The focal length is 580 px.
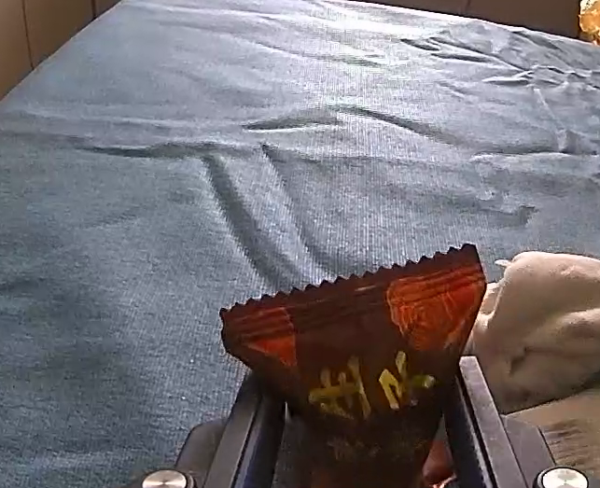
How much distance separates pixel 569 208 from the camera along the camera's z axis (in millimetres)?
263

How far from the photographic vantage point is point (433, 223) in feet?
0.815

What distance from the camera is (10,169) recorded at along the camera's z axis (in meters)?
0.261

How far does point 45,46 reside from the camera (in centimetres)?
132.9

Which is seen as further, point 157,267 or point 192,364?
point 157,267

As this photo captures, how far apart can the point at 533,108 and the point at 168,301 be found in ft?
0.880

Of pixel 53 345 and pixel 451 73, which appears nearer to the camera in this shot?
pixel 53 345

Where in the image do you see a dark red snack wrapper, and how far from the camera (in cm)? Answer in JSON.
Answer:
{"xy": [359, 370], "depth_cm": 9.6}

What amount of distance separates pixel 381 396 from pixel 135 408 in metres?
0.101

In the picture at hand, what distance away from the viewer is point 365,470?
104mm

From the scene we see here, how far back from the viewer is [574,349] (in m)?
0.140

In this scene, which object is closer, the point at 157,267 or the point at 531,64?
the point at 157,267

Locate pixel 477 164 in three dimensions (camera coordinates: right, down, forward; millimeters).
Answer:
(92, -41, 288)

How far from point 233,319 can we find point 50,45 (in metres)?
1.522

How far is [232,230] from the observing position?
0.237 meters

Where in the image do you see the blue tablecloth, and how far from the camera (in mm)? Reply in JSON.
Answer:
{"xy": [274, 164], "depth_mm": 276}

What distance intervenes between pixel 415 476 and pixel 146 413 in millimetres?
93

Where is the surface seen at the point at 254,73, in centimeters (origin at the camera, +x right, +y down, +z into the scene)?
(-3.1, -10.9, 35.5)

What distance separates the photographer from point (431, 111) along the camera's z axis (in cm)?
32.9
